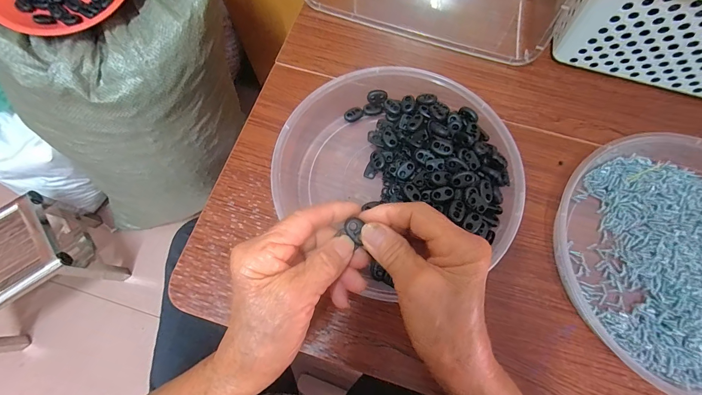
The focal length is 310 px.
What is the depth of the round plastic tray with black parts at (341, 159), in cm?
31.0
